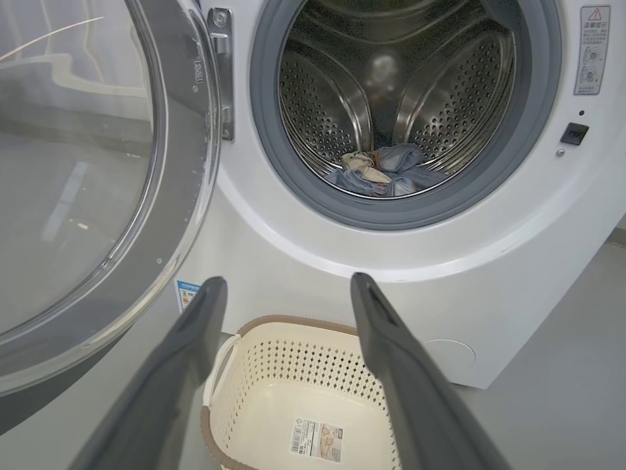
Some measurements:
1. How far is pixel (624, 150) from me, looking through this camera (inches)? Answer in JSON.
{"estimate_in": 12.4}
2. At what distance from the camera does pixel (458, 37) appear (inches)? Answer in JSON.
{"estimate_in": 21.9}
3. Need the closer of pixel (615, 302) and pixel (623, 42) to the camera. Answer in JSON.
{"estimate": "pixel (623, 42)"}
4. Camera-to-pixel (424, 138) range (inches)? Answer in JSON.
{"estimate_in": 25.3}
